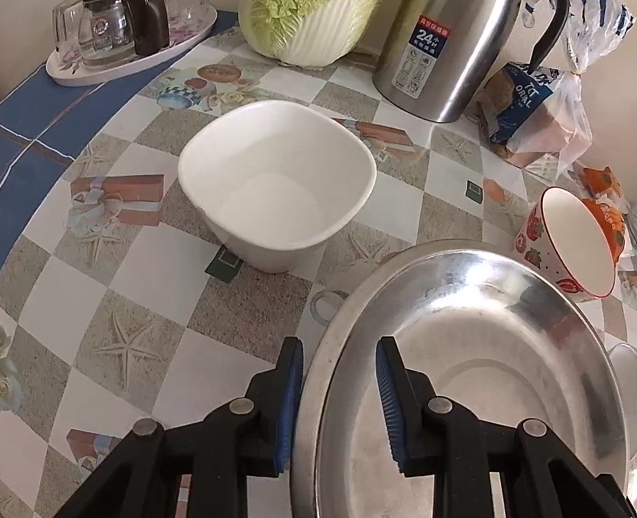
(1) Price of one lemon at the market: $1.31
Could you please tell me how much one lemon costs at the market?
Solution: One lemon costs $1.31 at the market.
(2) Give me the range from the camera to the white square bowl at (278, 188). In inches, please. Round it. Return JSON.
Solution: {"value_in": 10}
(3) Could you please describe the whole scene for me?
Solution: A table with a checkered, starfish-patterned covering holds a white bowl, a large round metal dish and a red-and-white patterned cup or bowl. Behind them are a leafy green and white vegetable, a steel jug, a plastic bag with a blue label and a tray of glassware. Two black grippers reach in from the bottom edge.
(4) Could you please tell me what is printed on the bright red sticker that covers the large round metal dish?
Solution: There's no red sticker on the dish; it's plain metal.
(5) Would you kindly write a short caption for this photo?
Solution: Two black grippers reach over a table set with kitchenware on a starfish-patterned covering.
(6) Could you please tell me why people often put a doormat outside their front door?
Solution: People use a doormat so that they can wipe dirt and moisture off their shoes before going inside.
